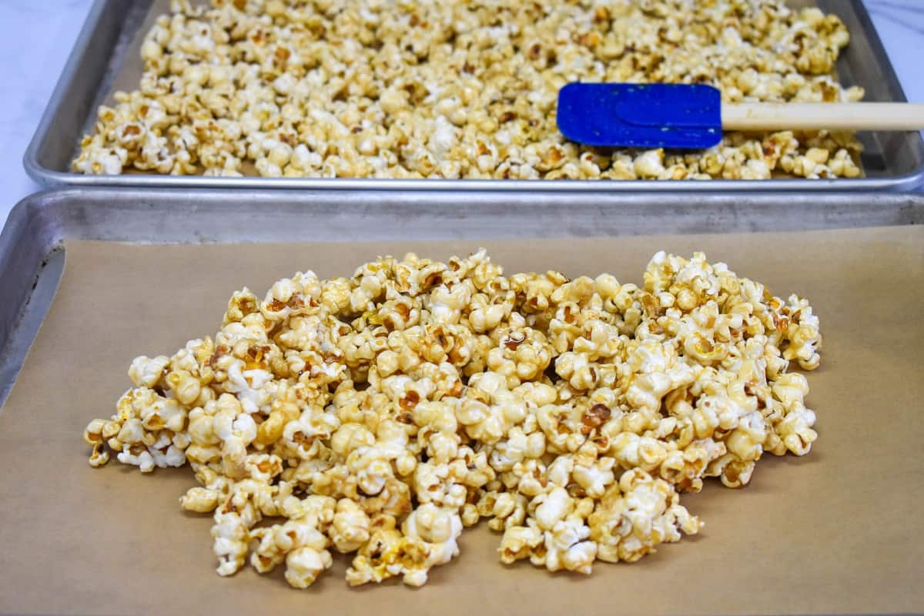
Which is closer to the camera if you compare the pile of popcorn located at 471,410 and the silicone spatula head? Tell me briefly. The pile of popcorn is closer to the camera.
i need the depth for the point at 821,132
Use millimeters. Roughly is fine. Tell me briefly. Estimated at 782 mm.
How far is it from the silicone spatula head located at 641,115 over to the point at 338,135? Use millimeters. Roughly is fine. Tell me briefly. It's about 161 mm.
